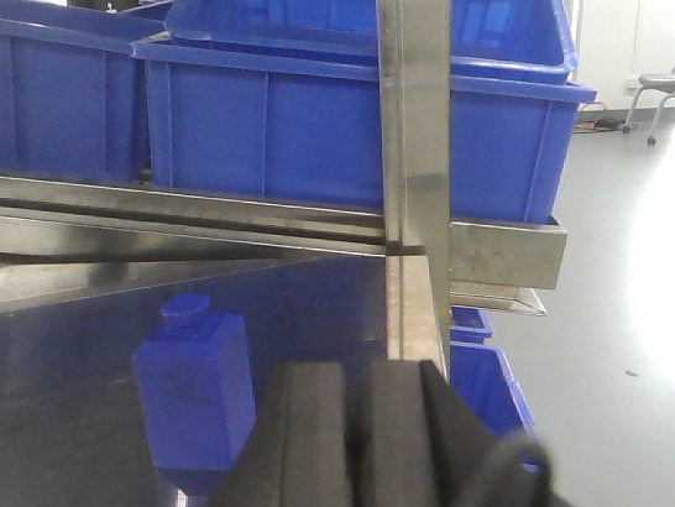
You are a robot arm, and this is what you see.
<question>Tell me the distance between the camera and the spot at 402,120. Use millimeters. No need to be exact. Just the number.</question>
<answer>554</answer>
<question>the spot at 178,27 or the spot at 568,332 nearer to camera</question>
<answer>spot at 178,27</answer>
<question>At what distance from the camera does the spot at 514,480 appear? Use millimeters. No need to be exact. Just the number.</question>
<answer>78</answer>
<question>What's the distance to the spot at 496,172 from the camera position? Use millimeters. No need to be exact. Just the number.</question>
<answer>643</answer>
<question>Tell me the distance from the viewpoint to the spot at 333,491. Use millimeters. No need to be exact. Just the number.</question>
<answer>81</answer>
<question>If you stretched a string from the spot at 514,480 straight to the spot at 333,491, how long would it be? Use millimeters. No need to be exact. Just the number.</question>
<answer>23</answer>
